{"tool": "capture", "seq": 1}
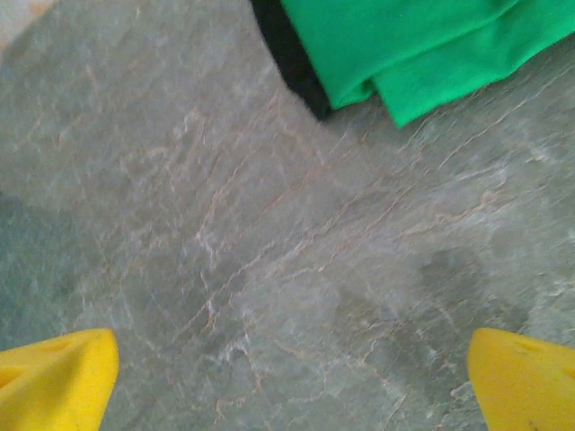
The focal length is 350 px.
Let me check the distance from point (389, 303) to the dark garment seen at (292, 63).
They're about 5.6 inches apart.
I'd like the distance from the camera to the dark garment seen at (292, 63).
I'd say 7.9 inches.
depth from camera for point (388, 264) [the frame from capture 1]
Around 7.1 inches.
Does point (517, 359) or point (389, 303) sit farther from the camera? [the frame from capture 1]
My answer is point (389, 303).
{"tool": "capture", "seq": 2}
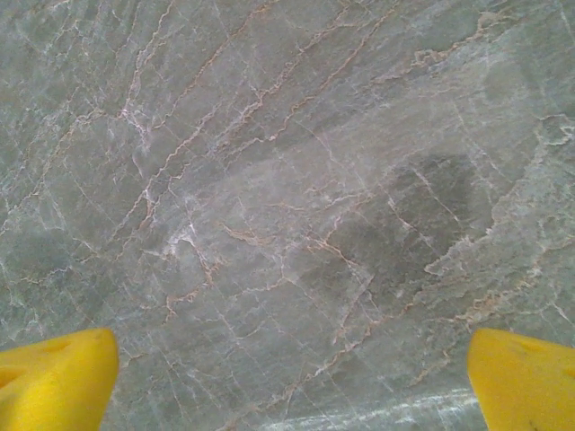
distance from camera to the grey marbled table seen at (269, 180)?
The depth is 6.2 inches.
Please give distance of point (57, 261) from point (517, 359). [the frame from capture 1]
I'd say 12.5 inches.
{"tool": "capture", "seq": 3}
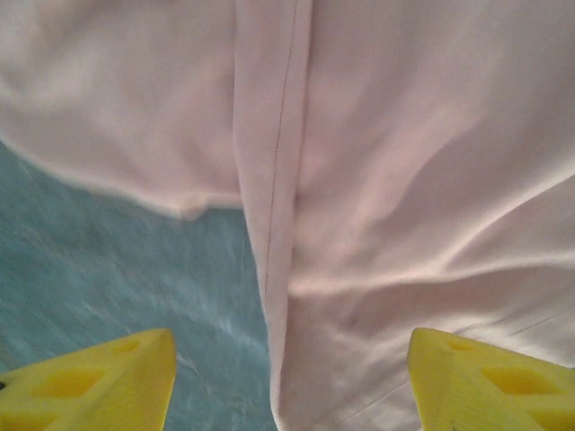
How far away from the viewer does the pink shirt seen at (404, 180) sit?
6.7 inches or so.
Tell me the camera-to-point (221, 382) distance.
Depth: 7.2 inches.
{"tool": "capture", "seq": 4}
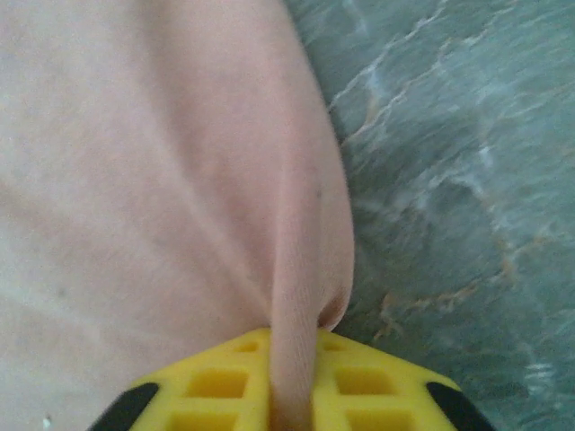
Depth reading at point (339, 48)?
Close to 3.4 inches.
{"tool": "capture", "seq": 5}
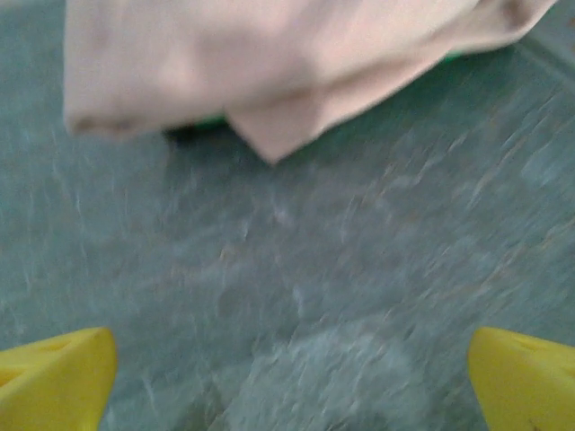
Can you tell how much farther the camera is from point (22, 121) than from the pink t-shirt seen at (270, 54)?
By about 3.7 inches.
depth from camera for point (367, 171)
Close to 6.6 inches.
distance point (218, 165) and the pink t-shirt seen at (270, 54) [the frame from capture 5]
Roughly 2.7 inches.
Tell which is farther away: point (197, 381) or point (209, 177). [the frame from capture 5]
Probably point (209, 177).
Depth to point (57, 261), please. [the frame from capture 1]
Its depth is about 11.1 inches.
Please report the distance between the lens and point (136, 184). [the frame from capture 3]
Around 8.1 inches.
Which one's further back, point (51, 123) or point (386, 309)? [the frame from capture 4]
It's point (51, 123).
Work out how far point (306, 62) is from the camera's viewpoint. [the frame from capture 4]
I'd estimate 3.5 inches.
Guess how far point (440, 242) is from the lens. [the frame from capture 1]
Estimated at 6.7 inches.
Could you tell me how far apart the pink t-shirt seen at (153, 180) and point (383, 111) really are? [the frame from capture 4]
Roughly 2.7 inches in a straight line.
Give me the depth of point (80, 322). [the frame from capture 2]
Point (80, 322) sits about 8.2 inches away.
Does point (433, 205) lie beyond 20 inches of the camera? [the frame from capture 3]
no
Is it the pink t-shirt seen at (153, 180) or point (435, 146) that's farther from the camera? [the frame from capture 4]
I'd go with the pink t-shirt seen at (153, 180).
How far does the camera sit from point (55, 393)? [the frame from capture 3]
The camera is 2.7 inches from point (55, 393).
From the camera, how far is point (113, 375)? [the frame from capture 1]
Its depth is about 3.6 inches.
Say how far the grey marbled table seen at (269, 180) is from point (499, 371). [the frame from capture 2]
Best guess: 4.3 inches.
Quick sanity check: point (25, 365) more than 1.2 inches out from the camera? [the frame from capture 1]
yes
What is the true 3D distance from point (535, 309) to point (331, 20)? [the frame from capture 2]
roughly 5.3 inches
